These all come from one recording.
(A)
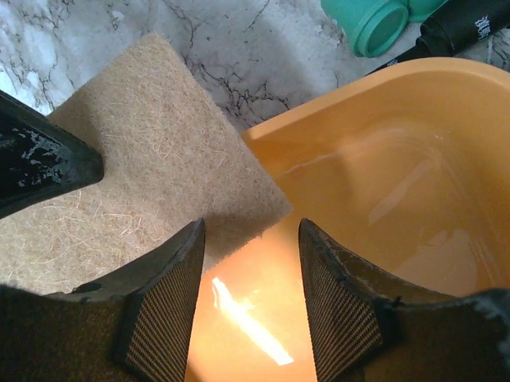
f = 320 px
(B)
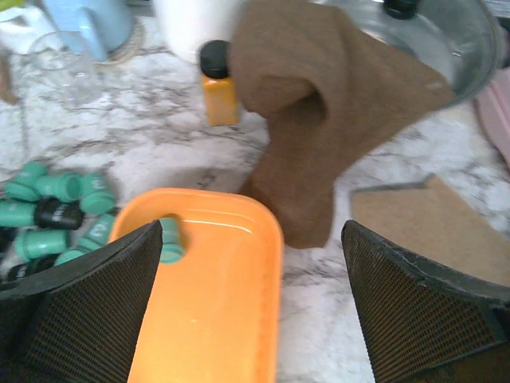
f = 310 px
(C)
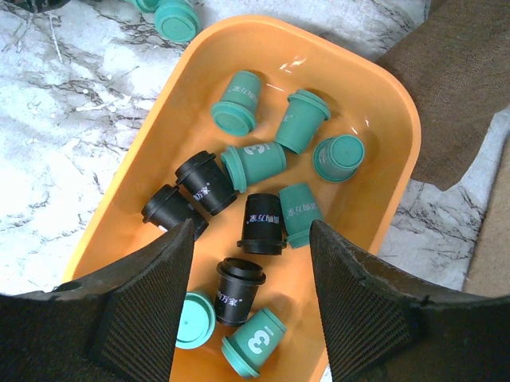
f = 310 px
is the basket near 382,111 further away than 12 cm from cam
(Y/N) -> Y
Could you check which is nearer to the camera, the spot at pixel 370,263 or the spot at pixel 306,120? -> the spot at pixel 370,263
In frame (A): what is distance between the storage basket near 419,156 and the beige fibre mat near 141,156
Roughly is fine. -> 15 cm
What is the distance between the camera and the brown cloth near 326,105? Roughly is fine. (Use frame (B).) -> 26 cm
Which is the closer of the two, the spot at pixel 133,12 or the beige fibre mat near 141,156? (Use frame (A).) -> the beige fibre mat near 141,156
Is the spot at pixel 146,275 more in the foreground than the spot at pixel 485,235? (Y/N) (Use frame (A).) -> Y
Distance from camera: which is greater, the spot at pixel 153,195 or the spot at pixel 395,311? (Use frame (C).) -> the spot at pixel 153,195
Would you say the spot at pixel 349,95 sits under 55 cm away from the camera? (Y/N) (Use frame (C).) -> Y
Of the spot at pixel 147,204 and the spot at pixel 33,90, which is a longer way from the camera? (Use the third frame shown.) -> the spot at pixel 33,90
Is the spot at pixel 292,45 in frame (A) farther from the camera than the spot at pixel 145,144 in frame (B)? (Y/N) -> N
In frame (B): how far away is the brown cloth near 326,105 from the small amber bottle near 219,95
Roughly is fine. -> 14 cm
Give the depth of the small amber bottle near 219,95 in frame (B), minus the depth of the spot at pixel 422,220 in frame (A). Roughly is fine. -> 17 cm
